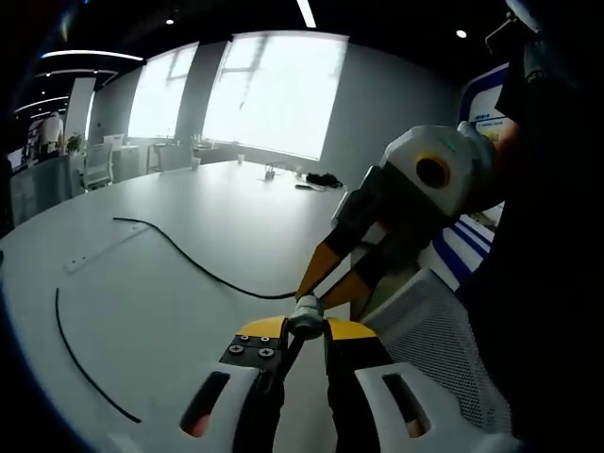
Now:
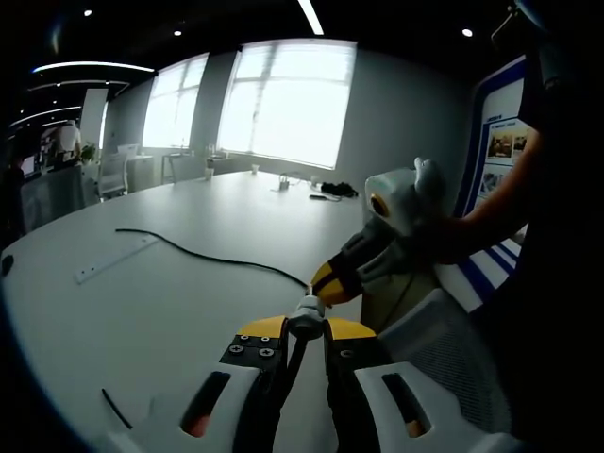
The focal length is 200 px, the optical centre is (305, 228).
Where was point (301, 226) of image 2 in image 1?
[287, 216]
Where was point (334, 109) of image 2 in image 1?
[322, 101]
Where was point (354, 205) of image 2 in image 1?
[338, 195]
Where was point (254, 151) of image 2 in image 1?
[240, 141]
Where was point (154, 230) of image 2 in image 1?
[142, 218]
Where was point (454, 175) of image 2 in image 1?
hidden
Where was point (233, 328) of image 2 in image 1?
[224, 314]
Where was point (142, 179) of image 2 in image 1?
[128, 170]
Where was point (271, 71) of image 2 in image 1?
[260, 62]
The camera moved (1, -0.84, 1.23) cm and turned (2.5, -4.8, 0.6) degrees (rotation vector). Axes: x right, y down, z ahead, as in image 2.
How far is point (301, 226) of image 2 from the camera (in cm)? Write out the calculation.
In image 1: (287, 216)
Lens distortion: small
Without the rotation = (287, 216) rotated by (-2.5, 4.8, -0.6) degrees = (304, 225)
Disparity in x = 304 - 301 = 3 px, too small to triangulate
Estimated depth ≈ 78.8 cm
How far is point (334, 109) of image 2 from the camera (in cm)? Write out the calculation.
In image 1: (322, 101)
Lens distortion: too large to triangulate
Estimated depth ≈ 213.0 cm
